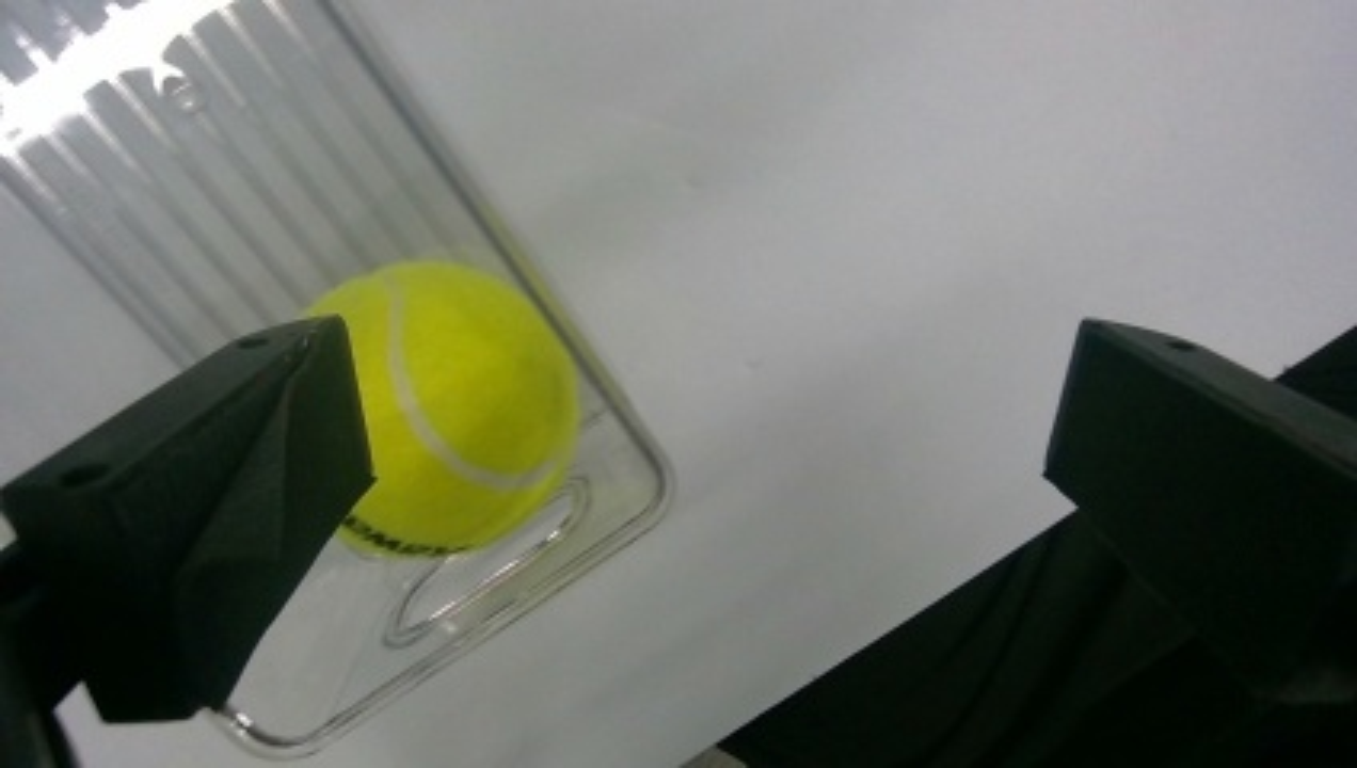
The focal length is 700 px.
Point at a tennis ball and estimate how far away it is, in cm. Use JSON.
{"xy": [465, 366], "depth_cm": 13.4}
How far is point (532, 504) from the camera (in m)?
0.149
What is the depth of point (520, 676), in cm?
22.2
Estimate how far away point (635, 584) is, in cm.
22.2
